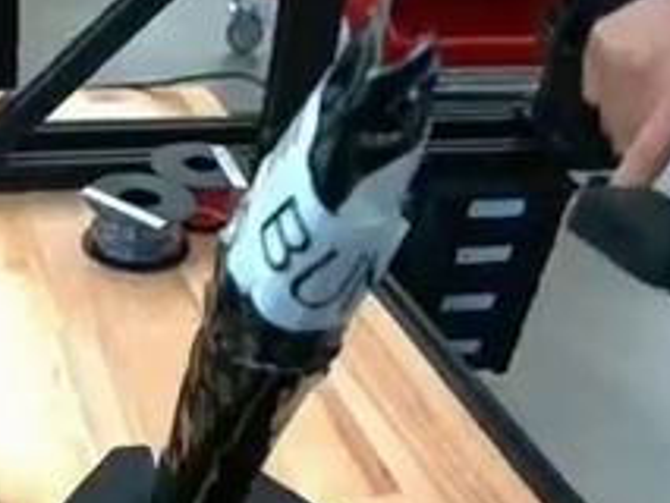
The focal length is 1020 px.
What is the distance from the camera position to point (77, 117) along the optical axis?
2.515 feet

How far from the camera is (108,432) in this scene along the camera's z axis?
477 millimetres

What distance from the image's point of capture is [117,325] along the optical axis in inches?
21.86

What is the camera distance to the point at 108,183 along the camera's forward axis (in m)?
0.637

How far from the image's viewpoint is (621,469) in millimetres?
1829

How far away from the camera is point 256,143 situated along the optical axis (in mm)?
774

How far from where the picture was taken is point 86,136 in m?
0.734

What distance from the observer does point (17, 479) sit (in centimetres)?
43.5
